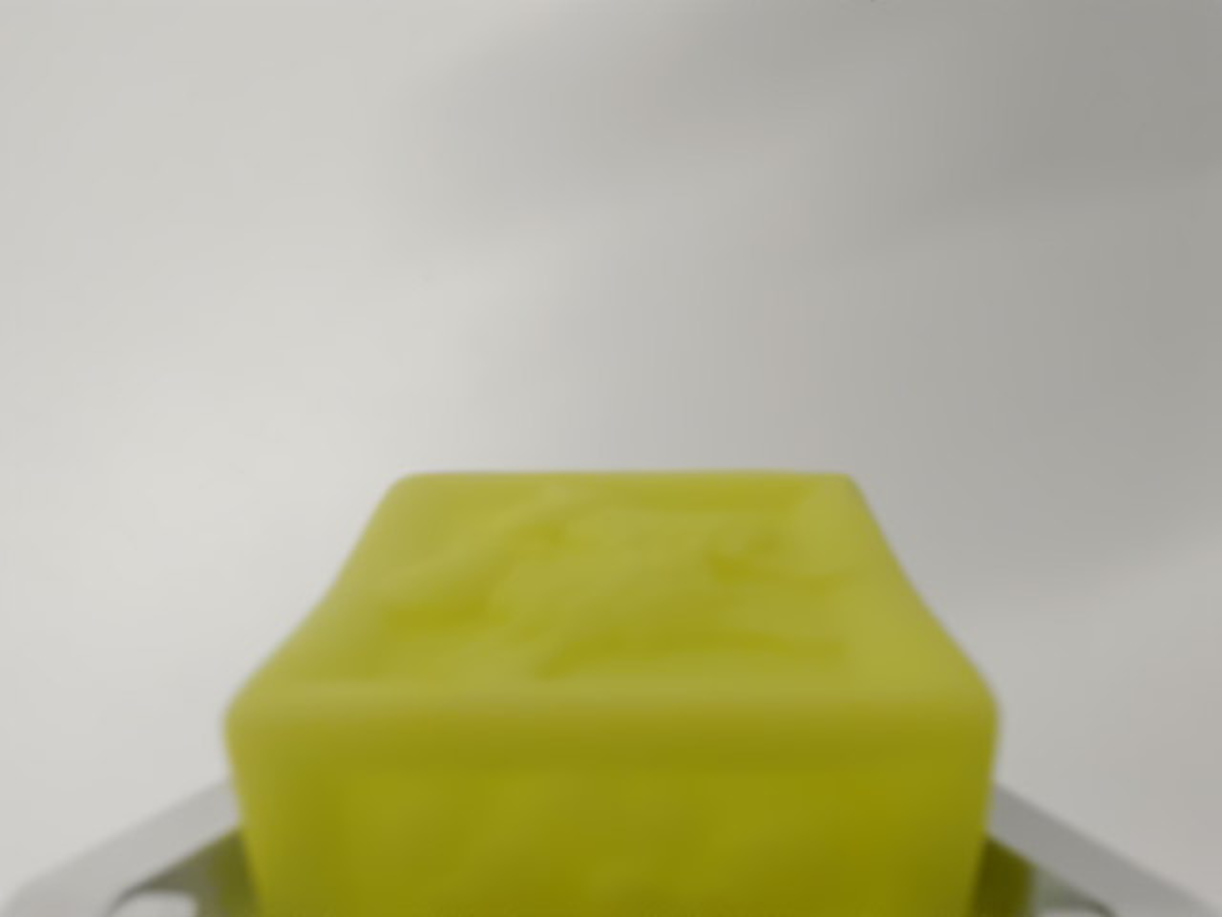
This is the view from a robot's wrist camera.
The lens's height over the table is 28.4 centimetres.
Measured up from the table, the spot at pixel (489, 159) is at 0.0 centimetres.
